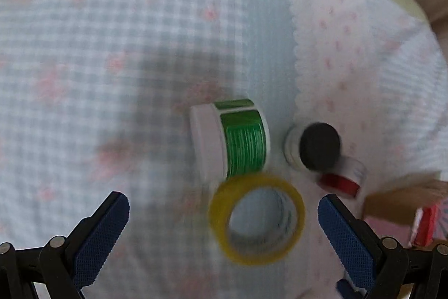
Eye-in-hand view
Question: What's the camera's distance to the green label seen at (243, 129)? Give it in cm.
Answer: 16.5

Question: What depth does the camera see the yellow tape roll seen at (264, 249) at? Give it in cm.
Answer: 20.8

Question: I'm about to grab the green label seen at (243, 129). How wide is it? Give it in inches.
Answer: 1.2

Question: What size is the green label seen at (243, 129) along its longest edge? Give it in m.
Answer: 0.049

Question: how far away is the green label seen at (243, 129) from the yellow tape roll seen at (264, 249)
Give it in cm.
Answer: 13.3

